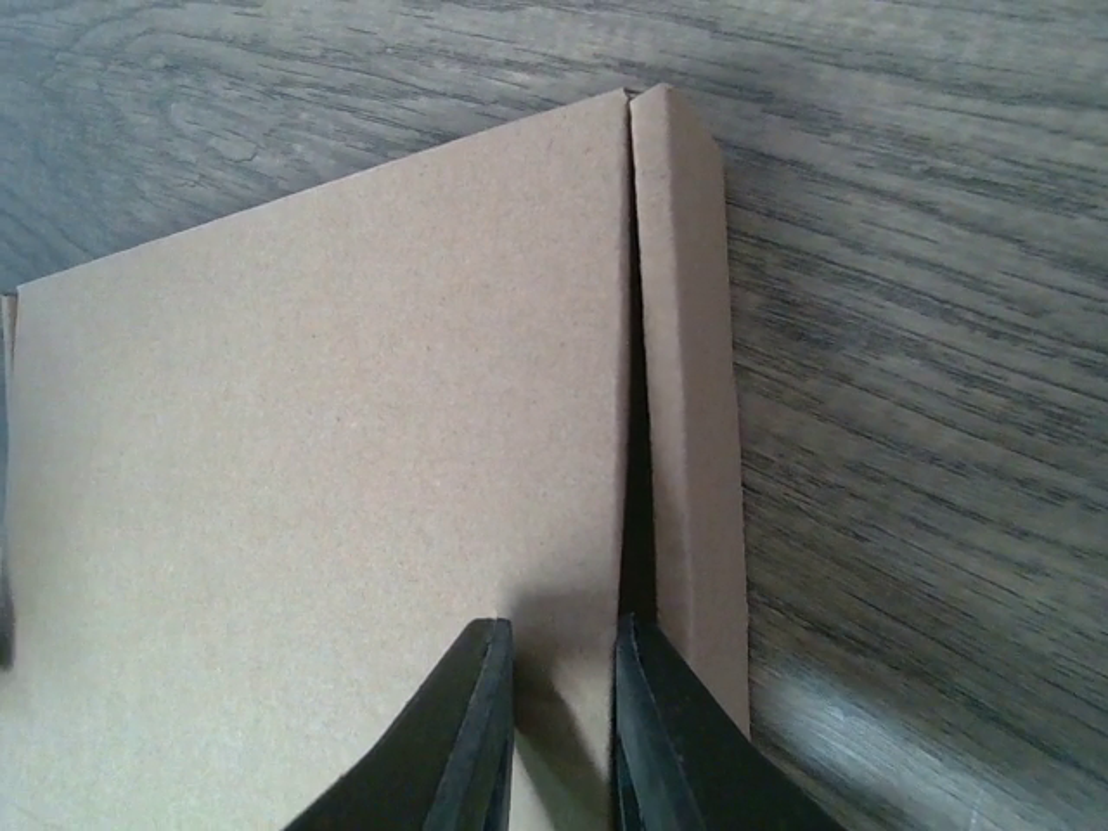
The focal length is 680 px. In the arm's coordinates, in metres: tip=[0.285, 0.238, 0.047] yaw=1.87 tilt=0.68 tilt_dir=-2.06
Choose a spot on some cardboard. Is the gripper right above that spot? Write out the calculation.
Cardboard: at (321, 423)
Spot straight below the gripper: (561, 659)
Offset right in the picture ≈ -0.051 m
Offset up in the picture ≈ 0.034 m
Picture right, in the arm's axes = (cos(yaw), sin(yaw)) = (cos(1.87), sin(1.87)) = (-0.295, 0.956)
Picture up, in the arm's axes = (-sin(yaw), cos(yaw)) = (-0.956, -0.295)
Move = offset right × picture right + offset up × picture up = -0.051 × (-0.295, 0.956) + 0.034 × (-0.956, -0.295) = (-0.017, -0.059) m
Target = tip + move = (0.285, 0.238) + (-0.017, -0.059) = (0.268, 0.179) m
Length of the move = √((-0.017)² + (-0.059)²) = 0.061 m
Lined up (within 0.02 m)? 0.061 ≥ 0.02, so no
